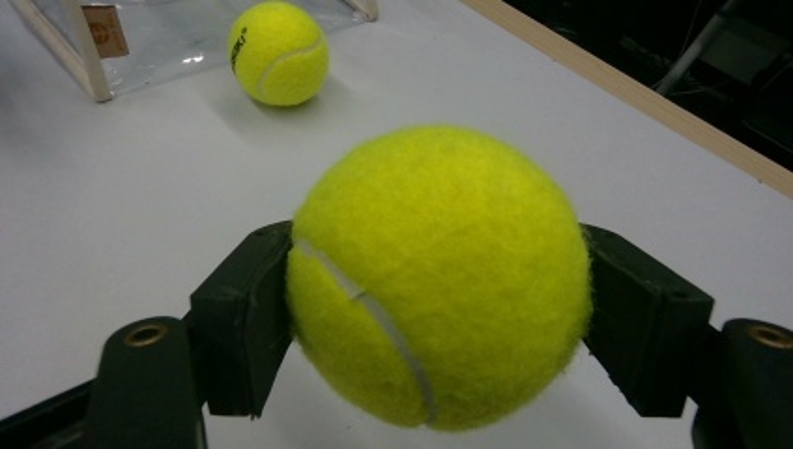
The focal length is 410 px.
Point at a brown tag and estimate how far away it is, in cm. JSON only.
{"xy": [103, 27], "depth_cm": 24.7}
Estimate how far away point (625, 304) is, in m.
0.075
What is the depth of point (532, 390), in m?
0.074
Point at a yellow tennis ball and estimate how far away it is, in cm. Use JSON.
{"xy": [275, 36], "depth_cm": 24.6}
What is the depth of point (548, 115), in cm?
33.6
